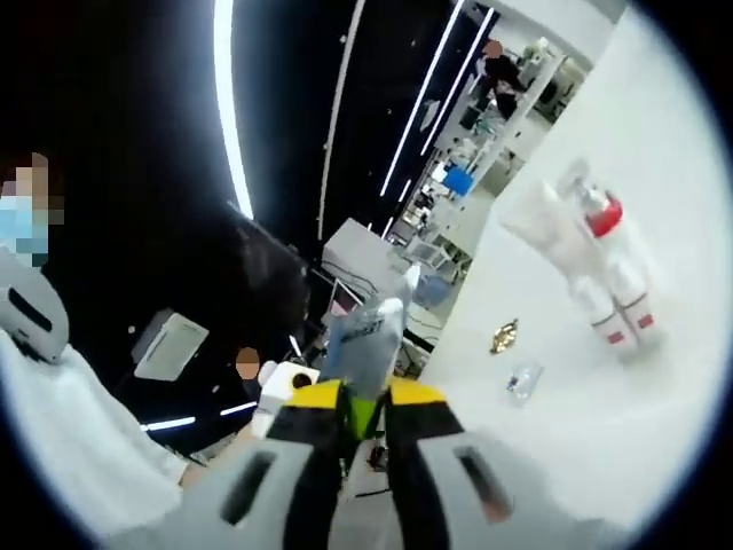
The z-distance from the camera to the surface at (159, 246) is 1.62 meters.
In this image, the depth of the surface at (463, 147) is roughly 4.58 meters.
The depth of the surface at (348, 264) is 4.89 meters.
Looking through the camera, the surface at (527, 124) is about 1.46 meters away.
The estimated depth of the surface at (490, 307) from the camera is 0.51 meters.
